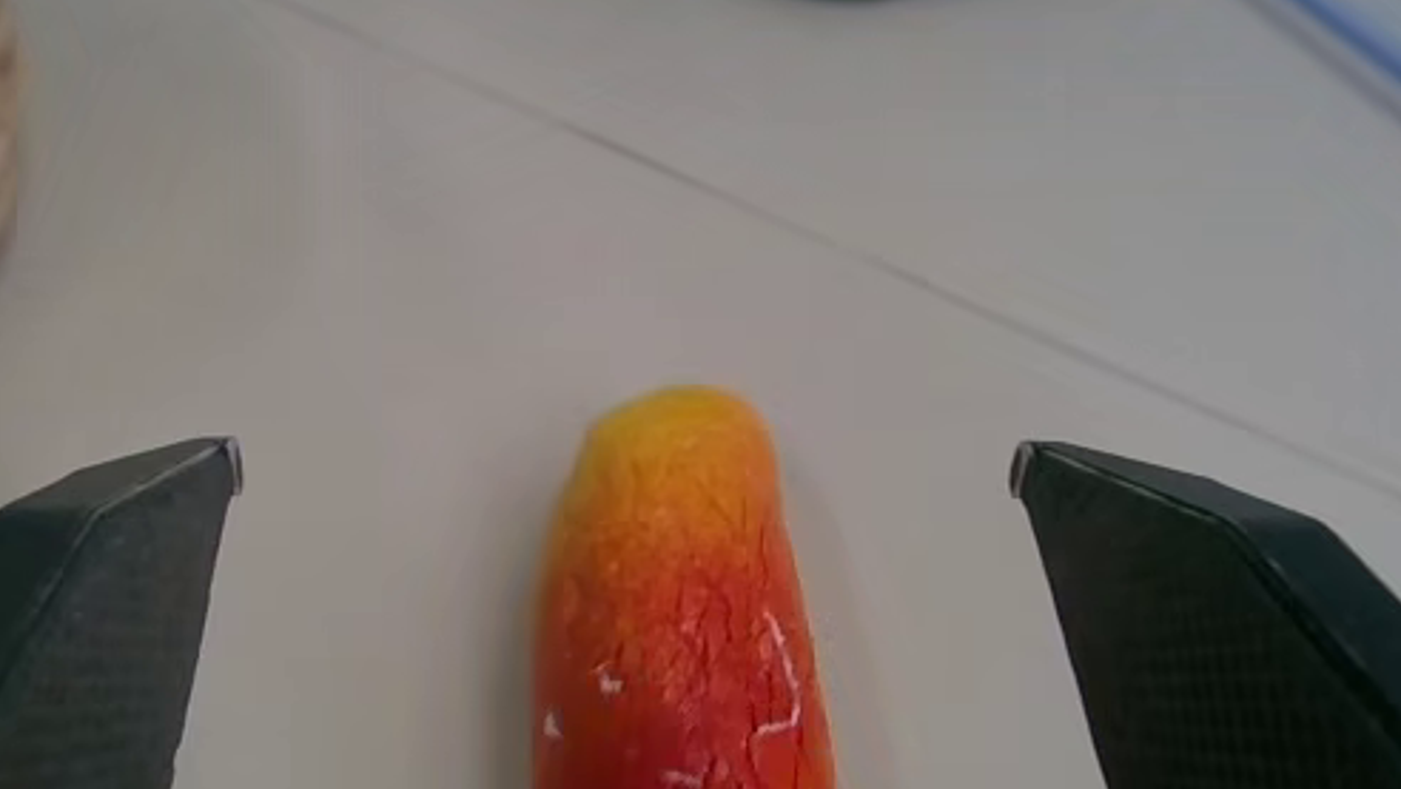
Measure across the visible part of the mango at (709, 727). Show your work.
Actual span ≈ 4.6 cm
Opposite edges: (533, 727), (830, 727)
Span in the image = 830 − 533 = 297 px
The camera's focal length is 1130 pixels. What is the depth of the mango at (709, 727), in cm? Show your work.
Distance = focal length × actual span / span in the image = 1130 × 4.6 / 297 = 17.5 cm
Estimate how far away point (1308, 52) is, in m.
0.41
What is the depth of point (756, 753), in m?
0.16
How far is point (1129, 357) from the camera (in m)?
0.28
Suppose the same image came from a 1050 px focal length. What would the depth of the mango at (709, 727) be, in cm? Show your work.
Distance = focal length × actual span / span in the image = 1050 × 4.6 / 297 = 16.3 cm
